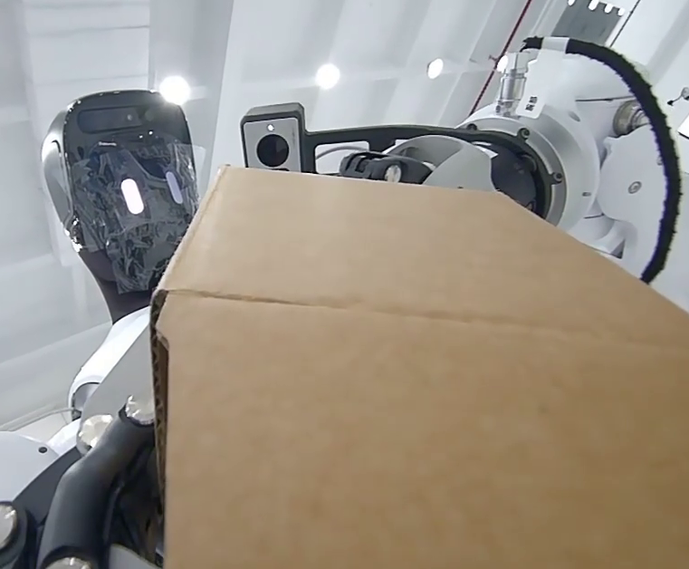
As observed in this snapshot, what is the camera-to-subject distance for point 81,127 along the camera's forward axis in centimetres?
38.5

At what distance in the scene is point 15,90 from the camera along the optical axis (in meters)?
3.018

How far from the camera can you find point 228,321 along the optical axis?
0.063m

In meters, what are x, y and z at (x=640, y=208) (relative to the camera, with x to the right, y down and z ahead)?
(0.155, -0.040, 0.266)

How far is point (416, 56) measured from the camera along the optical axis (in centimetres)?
530.7

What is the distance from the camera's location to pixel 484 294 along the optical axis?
7.9 cm

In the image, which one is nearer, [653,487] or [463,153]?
[653,487]

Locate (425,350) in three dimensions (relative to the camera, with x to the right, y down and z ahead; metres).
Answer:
(0.011, 0.010, 0.067)

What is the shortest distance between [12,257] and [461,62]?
220.37 inches

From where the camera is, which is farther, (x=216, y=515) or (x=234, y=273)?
(x=234, y=273)

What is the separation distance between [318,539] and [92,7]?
13.972 feet

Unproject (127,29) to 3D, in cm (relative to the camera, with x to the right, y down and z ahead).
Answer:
(-179.5, -214.2, 334.2)

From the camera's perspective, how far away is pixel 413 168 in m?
0.171

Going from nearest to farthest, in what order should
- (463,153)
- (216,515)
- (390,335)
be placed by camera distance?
(216,515) → (390,335) → (463,153)

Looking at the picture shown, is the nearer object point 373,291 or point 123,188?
point 373,291

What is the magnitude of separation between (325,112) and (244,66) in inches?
42.04

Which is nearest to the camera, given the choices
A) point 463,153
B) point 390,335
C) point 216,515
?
point 216,515

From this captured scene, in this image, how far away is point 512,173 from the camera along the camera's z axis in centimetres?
22.0

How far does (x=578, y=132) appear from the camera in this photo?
230 millimetres

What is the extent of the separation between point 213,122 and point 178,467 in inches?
172.27

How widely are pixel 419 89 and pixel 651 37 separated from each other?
263.0 centimetres

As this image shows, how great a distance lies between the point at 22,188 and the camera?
331.7 cm
